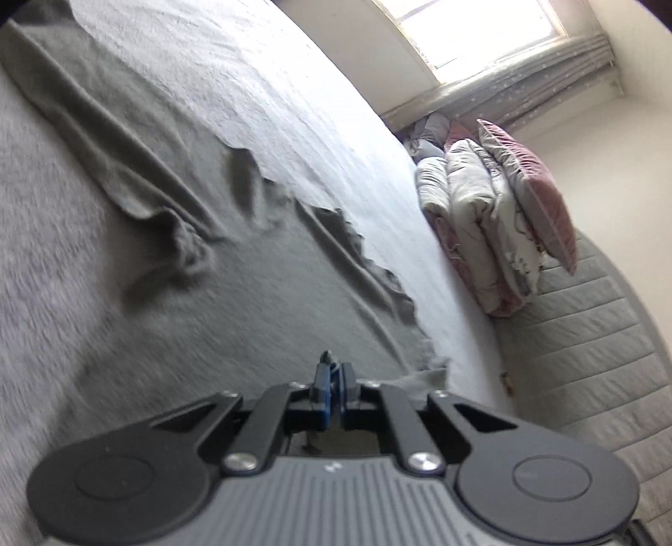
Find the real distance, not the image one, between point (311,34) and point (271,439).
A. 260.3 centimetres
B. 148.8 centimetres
A
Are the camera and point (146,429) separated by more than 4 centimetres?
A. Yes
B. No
A
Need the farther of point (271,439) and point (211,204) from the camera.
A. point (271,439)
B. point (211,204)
B
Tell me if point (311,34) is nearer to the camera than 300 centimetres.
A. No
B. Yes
B
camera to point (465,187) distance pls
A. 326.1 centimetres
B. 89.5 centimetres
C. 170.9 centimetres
B
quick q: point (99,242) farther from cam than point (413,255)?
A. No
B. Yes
A
